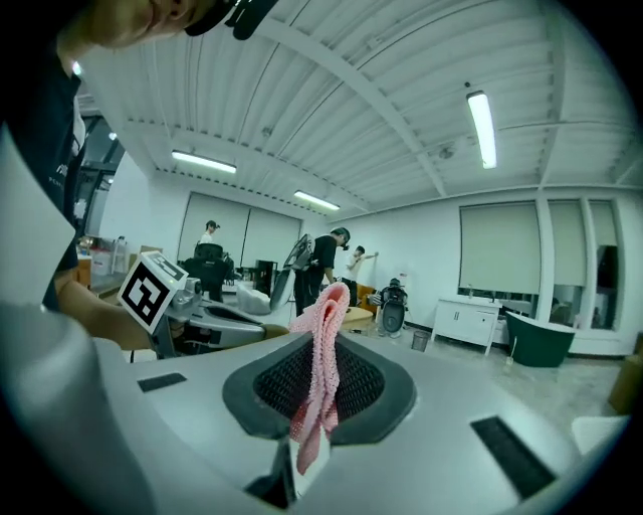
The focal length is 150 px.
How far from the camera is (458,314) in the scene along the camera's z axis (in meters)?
1.82

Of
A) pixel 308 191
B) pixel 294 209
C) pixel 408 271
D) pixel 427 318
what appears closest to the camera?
pixel 427 318

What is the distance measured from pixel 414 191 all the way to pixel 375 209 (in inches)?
43.99

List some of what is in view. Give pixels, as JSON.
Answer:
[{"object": "cloth", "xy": [329, 327]}]

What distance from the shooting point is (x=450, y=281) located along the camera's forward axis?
2.43m

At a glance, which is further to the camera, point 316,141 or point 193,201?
point 193,201

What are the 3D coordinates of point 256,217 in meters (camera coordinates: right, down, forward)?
(-1.949, -1.150, 4.211)

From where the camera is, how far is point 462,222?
7.759 ft

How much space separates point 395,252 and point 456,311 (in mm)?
1888

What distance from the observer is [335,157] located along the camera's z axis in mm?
2281

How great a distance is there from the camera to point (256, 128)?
1.69 meters

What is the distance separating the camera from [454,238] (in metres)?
2.46

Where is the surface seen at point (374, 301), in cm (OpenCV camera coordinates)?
(110.8, 95.8, 310.1)

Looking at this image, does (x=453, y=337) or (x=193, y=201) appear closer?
(x=453, y=337)

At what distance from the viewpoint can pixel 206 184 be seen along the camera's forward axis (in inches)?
128.04

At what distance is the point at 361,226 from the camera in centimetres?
437.1

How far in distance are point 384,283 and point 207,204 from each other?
5070mm

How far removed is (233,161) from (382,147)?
273.2 cm
